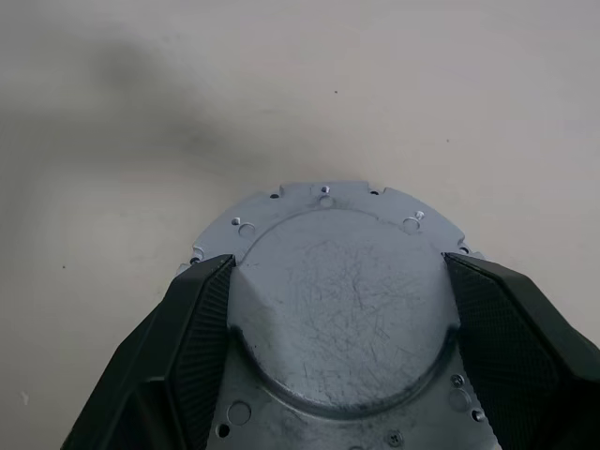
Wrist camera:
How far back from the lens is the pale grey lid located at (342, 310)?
Roughly 0.089m.

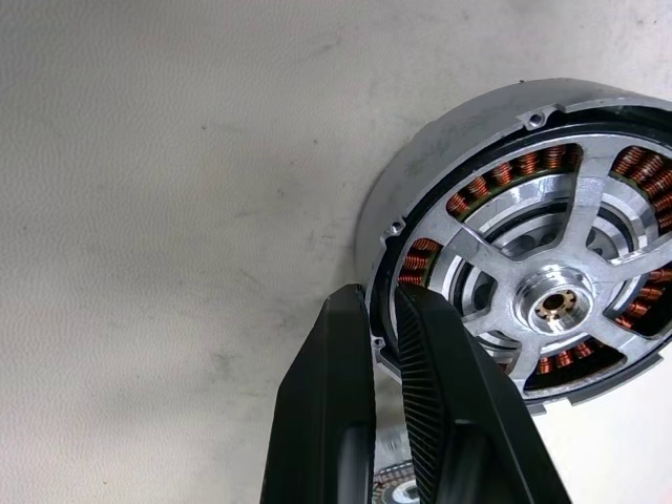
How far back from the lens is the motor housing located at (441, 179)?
Roughly 0.088m.

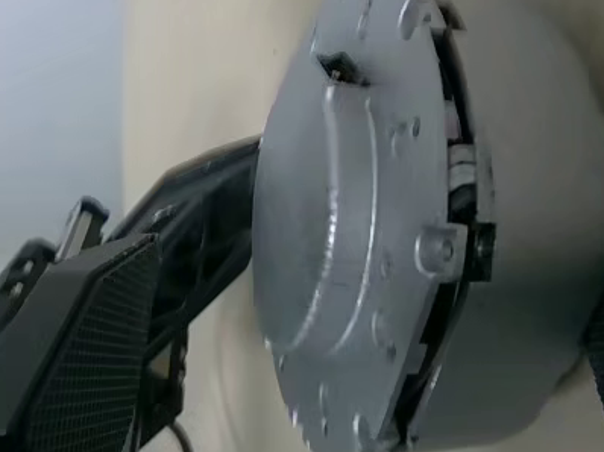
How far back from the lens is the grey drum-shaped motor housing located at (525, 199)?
Roughly 0.076m.

